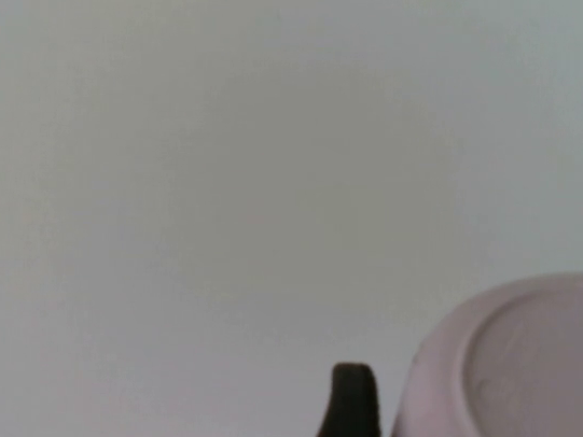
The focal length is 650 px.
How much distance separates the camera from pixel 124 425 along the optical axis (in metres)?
0.37

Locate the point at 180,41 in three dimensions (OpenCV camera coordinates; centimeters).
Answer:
(-5.8, -9.3, 34.6)

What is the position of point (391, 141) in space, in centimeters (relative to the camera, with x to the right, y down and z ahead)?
(5.4, -4.1, 35.0)

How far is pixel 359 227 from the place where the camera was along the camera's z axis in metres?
0.35

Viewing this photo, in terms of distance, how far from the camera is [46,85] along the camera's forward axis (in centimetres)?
35.7

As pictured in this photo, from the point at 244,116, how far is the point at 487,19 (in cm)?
13.9

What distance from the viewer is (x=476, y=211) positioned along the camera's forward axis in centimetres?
35.8

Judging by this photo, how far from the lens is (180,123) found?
0.35 meters

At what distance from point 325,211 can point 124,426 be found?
16.9 cm

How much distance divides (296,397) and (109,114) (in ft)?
0.62

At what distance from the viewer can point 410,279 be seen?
1.184 ft

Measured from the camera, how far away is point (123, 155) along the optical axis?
1.174 feet

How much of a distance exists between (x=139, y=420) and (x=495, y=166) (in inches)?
9.62

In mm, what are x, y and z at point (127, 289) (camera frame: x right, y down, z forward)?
(-92, 40, 365)

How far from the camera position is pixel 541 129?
1.159ft

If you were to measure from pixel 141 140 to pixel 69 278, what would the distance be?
0.09m

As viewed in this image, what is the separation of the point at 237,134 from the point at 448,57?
11.9cm

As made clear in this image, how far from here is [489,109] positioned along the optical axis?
351 millimetres
